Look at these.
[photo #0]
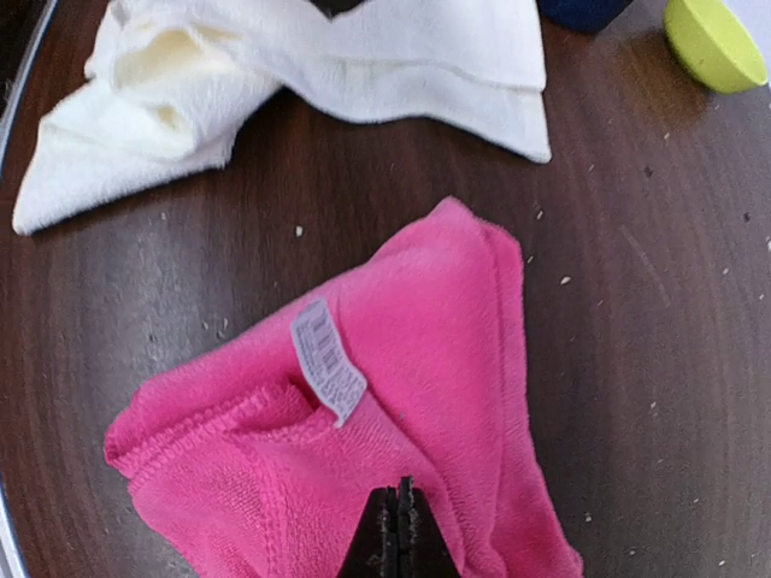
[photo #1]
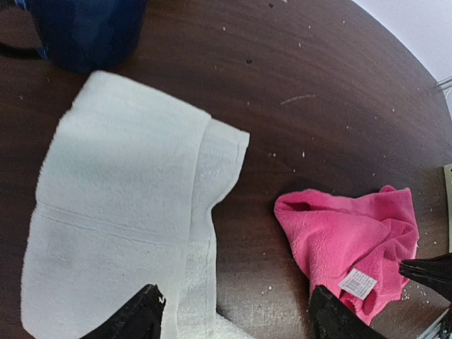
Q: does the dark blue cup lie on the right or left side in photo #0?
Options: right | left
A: right
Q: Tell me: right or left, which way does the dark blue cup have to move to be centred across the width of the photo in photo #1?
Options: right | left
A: right
